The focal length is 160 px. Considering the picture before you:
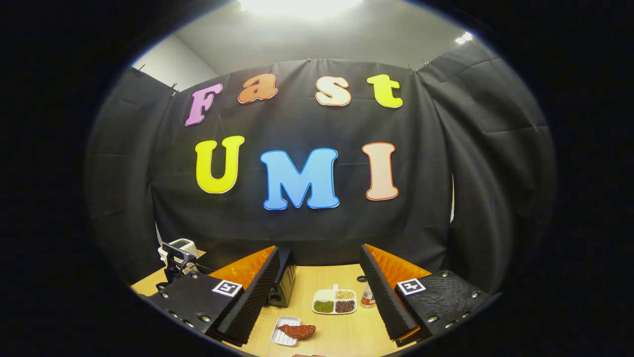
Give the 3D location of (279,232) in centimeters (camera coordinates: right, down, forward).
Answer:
(-18.4, 27.1, 70.7)

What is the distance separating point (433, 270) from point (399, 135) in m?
0.919

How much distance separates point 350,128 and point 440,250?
921 millimetres

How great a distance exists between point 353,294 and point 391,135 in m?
0.841

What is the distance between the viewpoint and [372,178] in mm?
722

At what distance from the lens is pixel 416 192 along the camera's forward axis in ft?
2.322

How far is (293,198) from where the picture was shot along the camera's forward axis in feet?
2.334

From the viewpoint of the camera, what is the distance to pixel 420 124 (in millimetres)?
702

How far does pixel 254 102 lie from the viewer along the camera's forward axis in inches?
27.49

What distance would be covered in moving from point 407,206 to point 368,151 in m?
0.379

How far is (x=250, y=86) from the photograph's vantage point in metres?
0.696

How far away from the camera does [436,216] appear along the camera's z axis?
669mm

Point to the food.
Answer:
(297,329)

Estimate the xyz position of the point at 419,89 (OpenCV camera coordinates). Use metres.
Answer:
(0.668, -0.692, 0.701)

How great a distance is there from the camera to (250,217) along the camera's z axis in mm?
701
